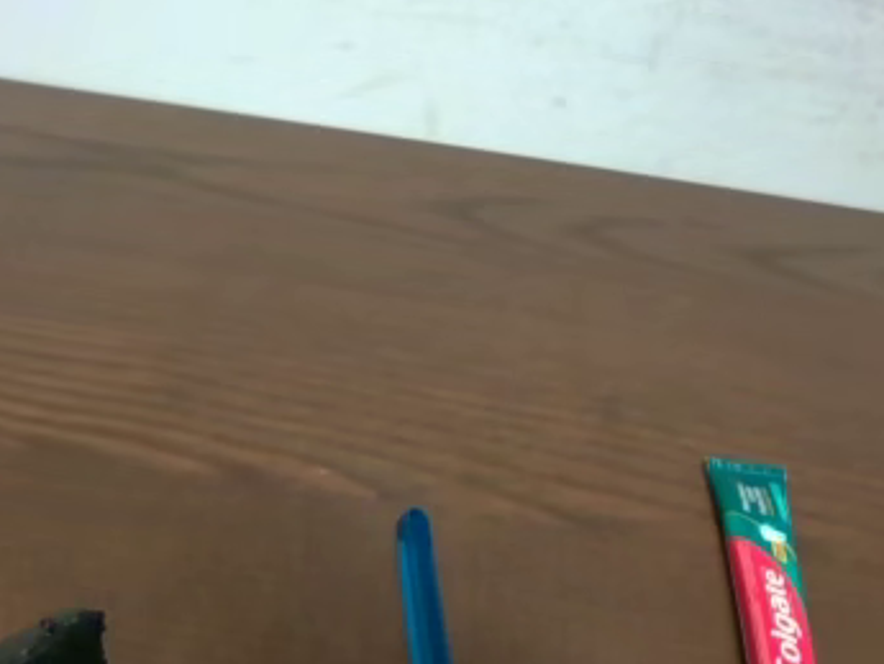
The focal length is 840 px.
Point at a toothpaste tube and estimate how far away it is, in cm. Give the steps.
Pixel: (772, 624)
Edge pixels: (741, 636), (807, 624)
Span in the image = sqrt((807 - 741)**2 + (636 - 624)**2) = 67 px
Physical span ~ 2.3 cm
Distance = focal length * physical span / span in the image = 840 * 2.3 / 67 = 28.8 cm
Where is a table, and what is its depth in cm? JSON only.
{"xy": [178, 352], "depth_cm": 37.5}
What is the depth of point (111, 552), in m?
0.28
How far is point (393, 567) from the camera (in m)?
0.30
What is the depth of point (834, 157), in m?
0.58
